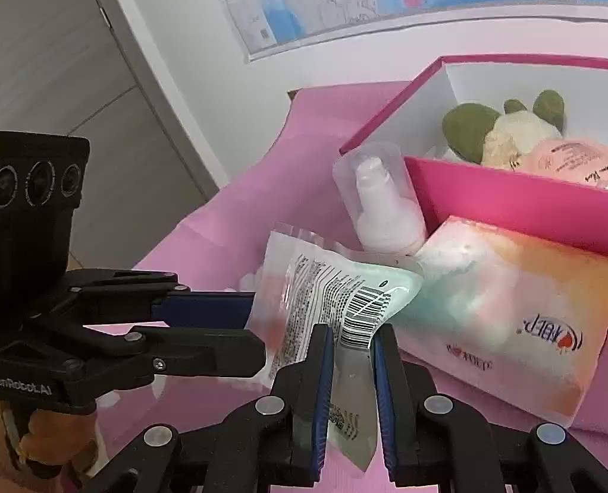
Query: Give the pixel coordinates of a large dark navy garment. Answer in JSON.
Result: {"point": null}
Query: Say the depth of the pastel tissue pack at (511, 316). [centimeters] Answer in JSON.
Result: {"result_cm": 15.1}
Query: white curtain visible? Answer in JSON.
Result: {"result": false}
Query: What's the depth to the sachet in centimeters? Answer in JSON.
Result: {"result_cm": 12.8}
